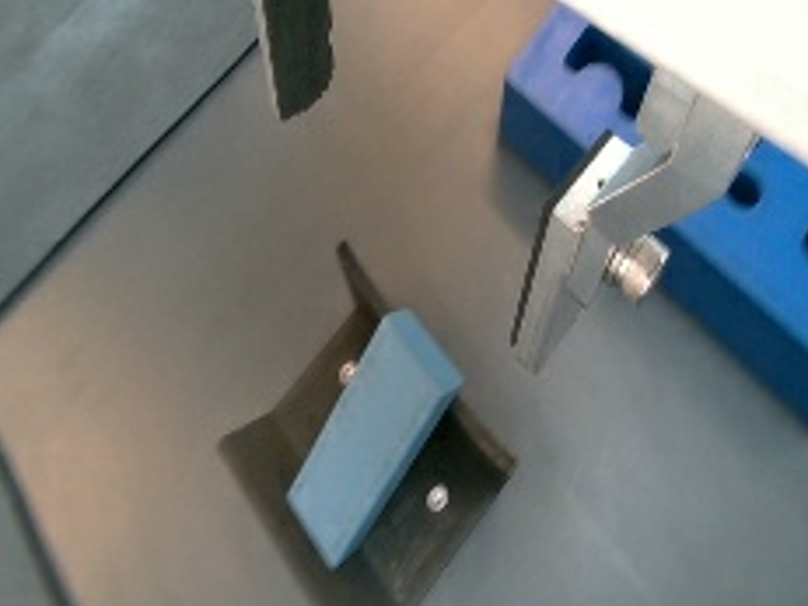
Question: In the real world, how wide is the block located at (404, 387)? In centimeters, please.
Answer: Roughly 4.4 centimeters

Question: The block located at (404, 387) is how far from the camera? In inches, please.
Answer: Roughly 10.0 inches

